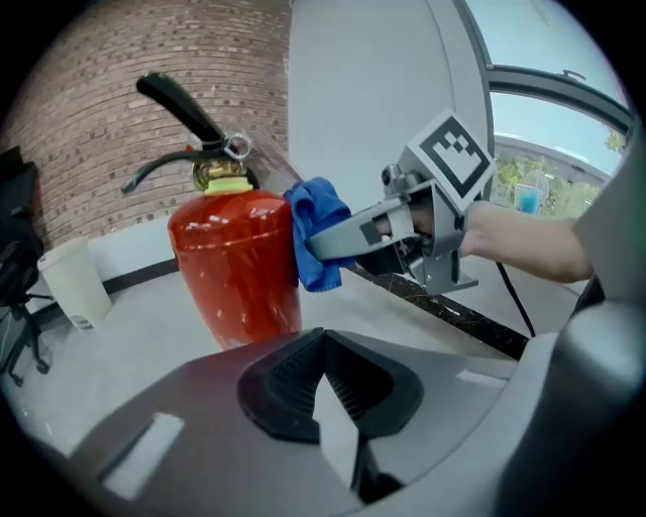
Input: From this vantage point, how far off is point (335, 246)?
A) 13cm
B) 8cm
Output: A
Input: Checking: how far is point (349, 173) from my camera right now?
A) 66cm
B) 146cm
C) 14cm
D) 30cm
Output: A
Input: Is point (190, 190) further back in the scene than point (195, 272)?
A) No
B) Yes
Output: B
